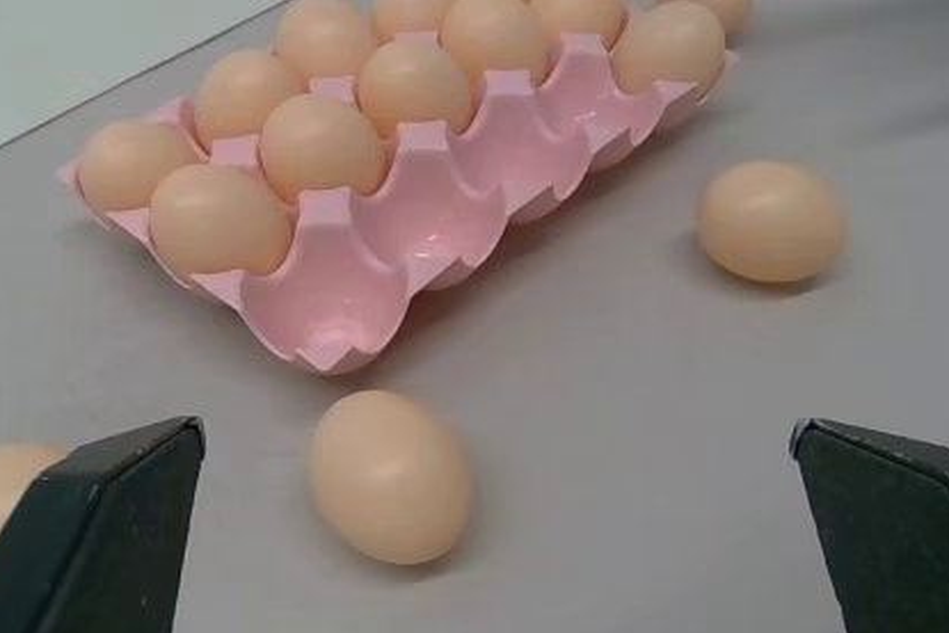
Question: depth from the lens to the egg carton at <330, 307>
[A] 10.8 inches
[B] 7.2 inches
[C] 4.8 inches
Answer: [A]

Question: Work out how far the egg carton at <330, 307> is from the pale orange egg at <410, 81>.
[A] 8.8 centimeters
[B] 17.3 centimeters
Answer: [A]

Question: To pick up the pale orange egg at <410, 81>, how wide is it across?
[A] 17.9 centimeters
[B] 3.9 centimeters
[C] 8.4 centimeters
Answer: [B]

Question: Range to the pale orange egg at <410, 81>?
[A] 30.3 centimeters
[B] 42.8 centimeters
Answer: [A]

